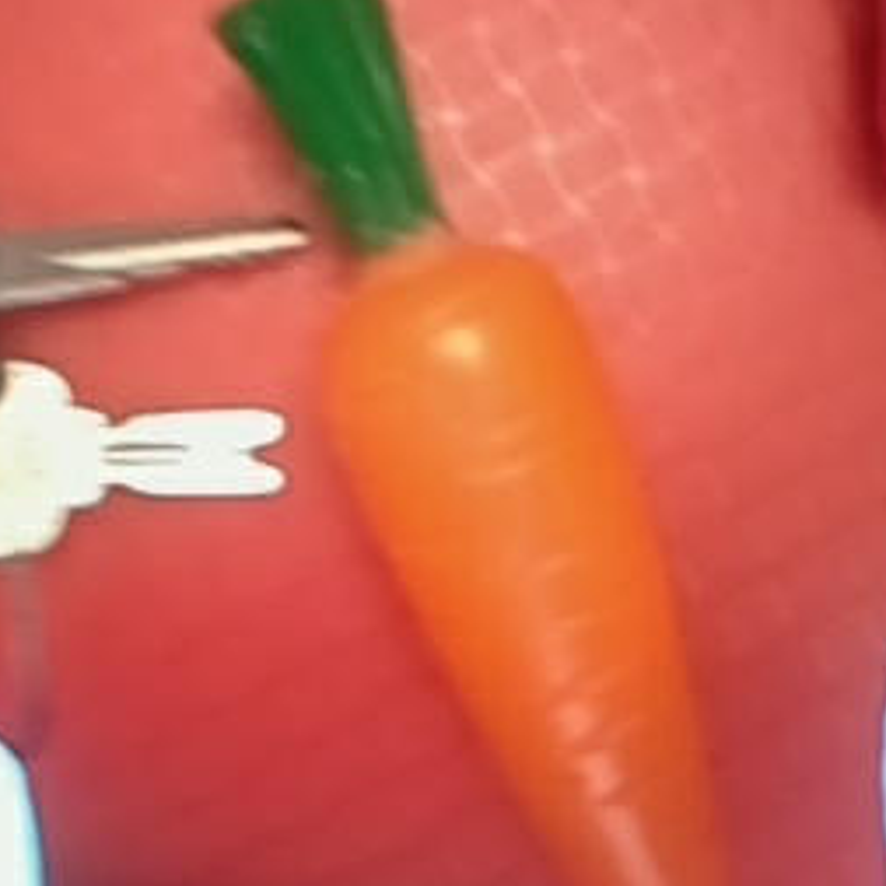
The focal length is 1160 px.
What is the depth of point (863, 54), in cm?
14.1
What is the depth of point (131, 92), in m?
0.14
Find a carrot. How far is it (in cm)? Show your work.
Location: (527, 565)
Endpoints: (389, 567), (636, 468)
Size in the image = √((636 - 389)² + (567 - 468)²) = 266 px
Physical size ≈ 2.7 cm
Distance = focal length × physical size / size in the image = 1160 × 2.7 / 266 = 11.8 cm
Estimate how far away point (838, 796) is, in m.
0.13
